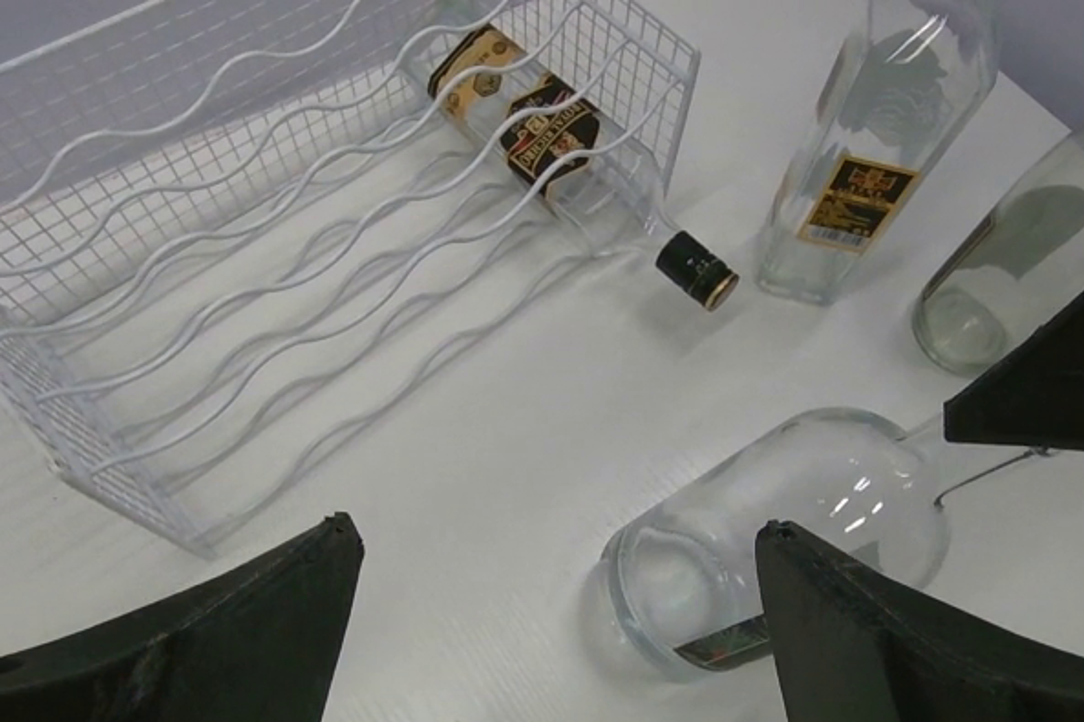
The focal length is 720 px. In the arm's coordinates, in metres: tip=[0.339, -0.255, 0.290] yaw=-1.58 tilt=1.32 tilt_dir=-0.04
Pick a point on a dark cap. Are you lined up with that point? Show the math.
Dark cap: at (688, 264)
Going straight down, the gripper lands at: (528, 690)
Gap right in the picture ≈ 0.089 m
Gap up in the picture ≈ 0.244 m
Picture right, in the arm's axes = (cos(yaw), sin(yaw)) = (cos(-1.58), sin(-1.58)) = (-0.009, -1.000)
Picture up, in the arm's axes = (-sin(yaw), cos(yaw)) = (1.000, -0.009)
Move = gap right × picture right + gap up × picture up = 0.089 × (-0.009, -1.000) + 0.244 × (1.000, -0.009) = (0.243, -0.091) m
Goal = tip + move = (0.339, -0.255) + (0.243, -0.091) = (0.582, -0.346) m
Distance to move = √(0.243² + (-0.091)²) = 0.259 m
Lined up (within 0.02 m)? 0.259 ≥ 0.02, so no
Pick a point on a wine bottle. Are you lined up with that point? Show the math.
Wine bottle: at (607, 192)
Going straight down, the gripper lands at: (528, 690)
Gap right in the picture ≈ 0.046 m
Gap up in the picture ≈ 0.344 m
Picture right, in the arm's axes = (cos(yaw), sin(yaw)) = (cos(-1.58), sin(-1.58)) = (-0.009, -1.000)
Picture up, in the arm's axes = (-sin(yaw), cos(yaw)) = (1.000, -0.009)
Move = gap right × picture right + gap up × picture up = 0.046 × (-0.009, -1.000) + 0.344 × (1.000, -0.009) = (0.344, -0.049) m
Goal = tip + move = (0.339, -0.255) + (0.344, -0.049) = (0.683, -0.304) m
Distance to move = √(0.344² + (-0.049)²) = 0.347 m
Lined up (within 0.02 m)? 0.347 ≥ 0.02, so no
